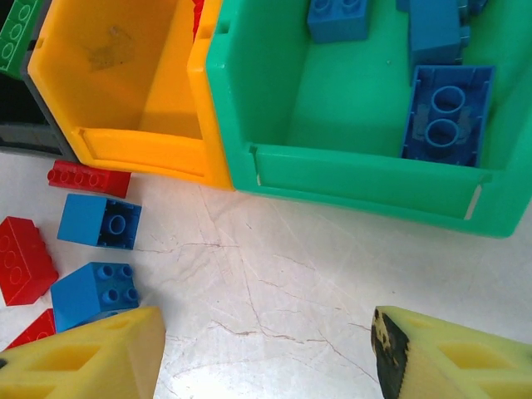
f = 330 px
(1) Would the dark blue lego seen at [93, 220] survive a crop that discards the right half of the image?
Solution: yes
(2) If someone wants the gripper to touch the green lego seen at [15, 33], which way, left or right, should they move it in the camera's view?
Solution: left
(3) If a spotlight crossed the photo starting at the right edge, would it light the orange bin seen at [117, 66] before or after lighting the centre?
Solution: after
